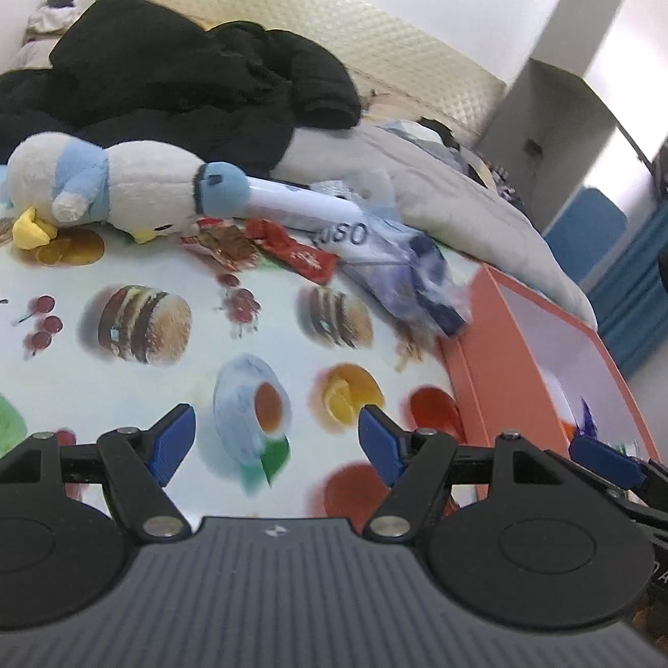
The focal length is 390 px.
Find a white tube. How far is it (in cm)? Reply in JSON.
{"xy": [294, 207], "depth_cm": 50.0}
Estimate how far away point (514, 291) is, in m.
0.47
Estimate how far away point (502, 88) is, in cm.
149.5
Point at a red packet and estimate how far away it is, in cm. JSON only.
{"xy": [314, 263], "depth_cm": 47.3}
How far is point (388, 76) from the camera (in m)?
1.53
